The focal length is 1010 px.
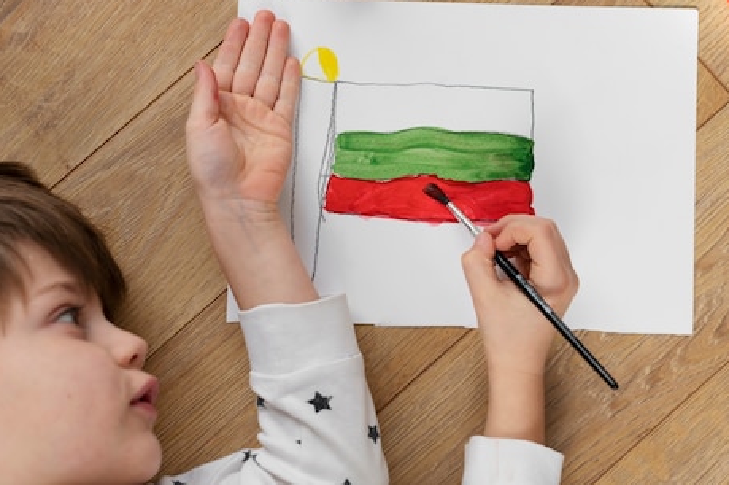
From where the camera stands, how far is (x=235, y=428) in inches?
37.0

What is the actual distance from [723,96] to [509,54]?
203 millimetres

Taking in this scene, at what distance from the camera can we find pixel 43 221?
81 cm

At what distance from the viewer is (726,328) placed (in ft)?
3.01

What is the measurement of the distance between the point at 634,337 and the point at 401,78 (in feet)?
1.05

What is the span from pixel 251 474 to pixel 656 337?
0.38 meters

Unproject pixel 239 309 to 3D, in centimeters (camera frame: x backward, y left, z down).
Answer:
(-93, 11, 6)

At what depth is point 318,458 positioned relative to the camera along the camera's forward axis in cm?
87

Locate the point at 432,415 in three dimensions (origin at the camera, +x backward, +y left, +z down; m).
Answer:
(-0.93, -0.06, 0.16)

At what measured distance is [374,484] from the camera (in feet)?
2.86

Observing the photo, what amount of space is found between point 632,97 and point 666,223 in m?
0.12

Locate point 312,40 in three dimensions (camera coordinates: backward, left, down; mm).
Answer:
(-940, 49, -189)

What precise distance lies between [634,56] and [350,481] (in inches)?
18.2

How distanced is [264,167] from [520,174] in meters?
0.23

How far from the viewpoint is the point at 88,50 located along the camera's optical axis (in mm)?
952

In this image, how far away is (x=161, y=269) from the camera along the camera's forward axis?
3.11 ft

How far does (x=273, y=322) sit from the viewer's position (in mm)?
872

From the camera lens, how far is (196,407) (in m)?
0.94
